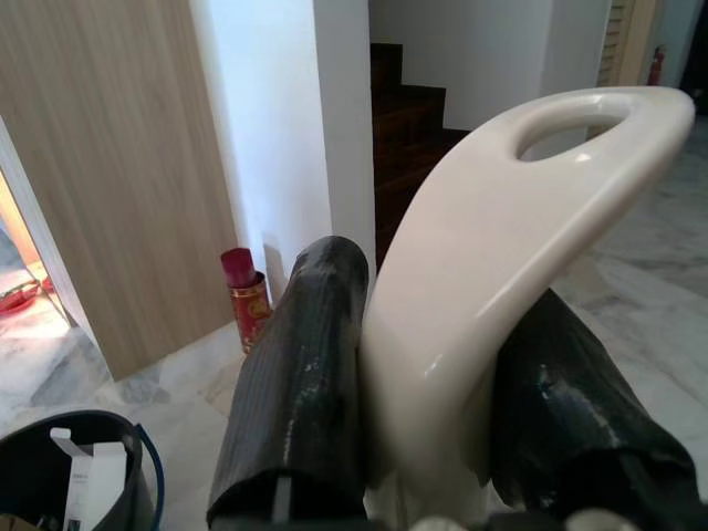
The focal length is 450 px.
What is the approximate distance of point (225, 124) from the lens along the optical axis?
1131 mm

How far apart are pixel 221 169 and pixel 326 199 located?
0.41 m

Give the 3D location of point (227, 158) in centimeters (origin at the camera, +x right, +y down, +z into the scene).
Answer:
(-32.9, -26.9, 118.8)

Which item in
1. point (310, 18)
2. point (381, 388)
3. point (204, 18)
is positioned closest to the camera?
point (381, 388)

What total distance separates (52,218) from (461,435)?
1127 mm

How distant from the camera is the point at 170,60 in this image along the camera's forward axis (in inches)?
40.99

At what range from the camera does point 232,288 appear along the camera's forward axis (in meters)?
1.14

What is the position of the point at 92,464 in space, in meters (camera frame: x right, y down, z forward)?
(-0.421, 0.333, 0.725)

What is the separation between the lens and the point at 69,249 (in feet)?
3.30

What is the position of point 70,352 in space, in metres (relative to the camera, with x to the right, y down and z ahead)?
(-0.820, 0.270, 1.301)

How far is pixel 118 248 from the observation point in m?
1.08

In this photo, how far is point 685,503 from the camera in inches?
2.64

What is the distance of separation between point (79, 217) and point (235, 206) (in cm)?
38.4

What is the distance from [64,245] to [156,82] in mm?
424

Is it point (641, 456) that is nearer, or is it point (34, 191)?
point (641, 456)

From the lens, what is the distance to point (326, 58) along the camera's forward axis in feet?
2.76

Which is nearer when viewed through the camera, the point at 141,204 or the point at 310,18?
the point at 310,18

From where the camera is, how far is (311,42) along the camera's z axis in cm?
83.4

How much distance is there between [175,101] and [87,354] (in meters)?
0.77

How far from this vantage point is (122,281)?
1.11 meters

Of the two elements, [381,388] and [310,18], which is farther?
[310,18]

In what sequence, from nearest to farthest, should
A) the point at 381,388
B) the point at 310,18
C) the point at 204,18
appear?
1. the point at 381,388
2. the point at 310,18
3. the point at 204,18

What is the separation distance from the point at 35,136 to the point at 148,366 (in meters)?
0.64
